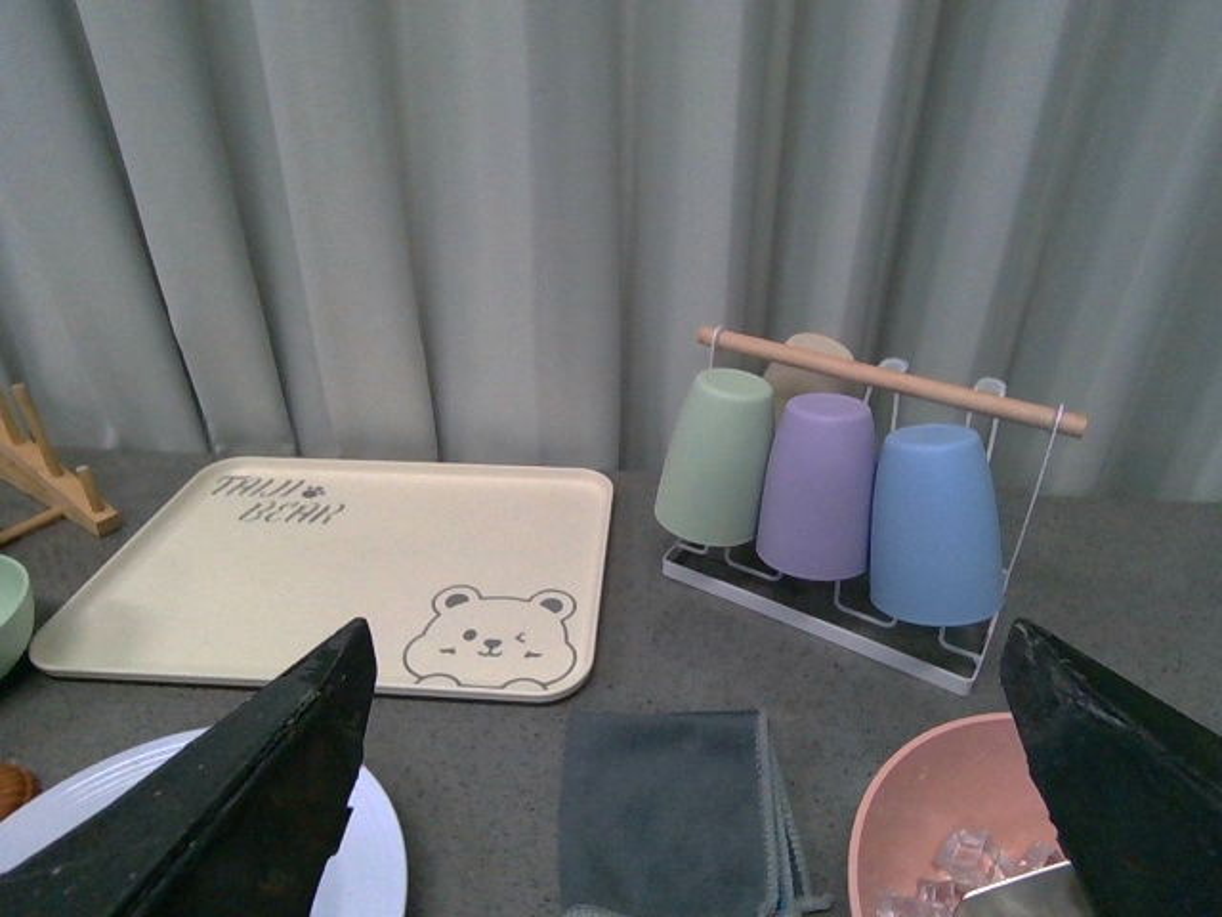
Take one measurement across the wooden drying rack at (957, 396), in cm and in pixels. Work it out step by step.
Actual size ~ 26.0 cm
Opposite edges: (699, 330), (1085, 427)
Size in pixels = sqrt((1085 - 699)**2 + (427 - 330)**2) = 398 px
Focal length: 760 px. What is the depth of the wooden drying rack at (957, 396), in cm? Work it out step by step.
Distance from the camera = focal length * actual size / size in pixels = 760 * 26.0 / 398 = 49.6 cm
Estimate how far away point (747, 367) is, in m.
0.59
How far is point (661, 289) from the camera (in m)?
0.66
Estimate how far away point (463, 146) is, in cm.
58.7
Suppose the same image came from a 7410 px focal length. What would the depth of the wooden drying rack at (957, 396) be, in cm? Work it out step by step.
Distance from the camera = focal length * actual size / size in pixels = 7410 * 26.0 / 398 = 484.1 cm
